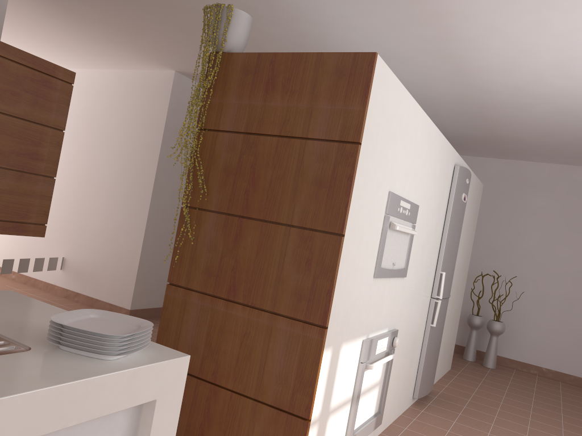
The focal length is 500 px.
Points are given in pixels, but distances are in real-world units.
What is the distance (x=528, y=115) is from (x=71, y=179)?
4.62 meters

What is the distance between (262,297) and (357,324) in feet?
1.72

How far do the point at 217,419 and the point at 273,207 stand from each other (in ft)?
3.35

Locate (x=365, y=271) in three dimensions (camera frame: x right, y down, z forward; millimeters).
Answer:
(367, 264, 2477)

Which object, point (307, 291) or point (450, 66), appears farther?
point (450, 66)

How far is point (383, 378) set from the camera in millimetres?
3029

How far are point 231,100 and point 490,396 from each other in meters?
3.69

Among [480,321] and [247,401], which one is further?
[480,321]

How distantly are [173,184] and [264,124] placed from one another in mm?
3026

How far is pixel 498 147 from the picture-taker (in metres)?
5.74

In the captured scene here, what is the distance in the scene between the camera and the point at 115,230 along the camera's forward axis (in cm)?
514

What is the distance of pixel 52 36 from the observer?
15.0 feet

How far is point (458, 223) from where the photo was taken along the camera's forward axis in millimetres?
4085

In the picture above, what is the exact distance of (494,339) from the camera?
5802mm

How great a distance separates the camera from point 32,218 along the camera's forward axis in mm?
3482

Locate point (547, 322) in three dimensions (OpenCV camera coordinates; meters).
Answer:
(3.00, 1.22, 5.91)

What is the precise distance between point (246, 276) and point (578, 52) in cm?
233

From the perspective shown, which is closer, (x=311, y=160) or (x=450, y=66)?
(x=311, y=160)

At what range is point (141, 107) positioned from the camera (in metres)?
5.14

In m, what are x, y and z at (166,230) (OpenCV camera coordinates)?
(-1.29, 0.13, 5.23)

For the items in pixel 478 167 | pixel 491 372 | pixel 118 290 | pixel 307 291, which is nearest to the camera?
pixel 307 291

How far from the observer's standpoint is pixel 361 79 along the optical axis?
7.15 feet

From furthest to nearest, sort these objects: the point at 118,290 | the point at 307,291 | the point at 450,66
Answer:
the point at 118,290 → the point at 450,66 → the point at 307,291
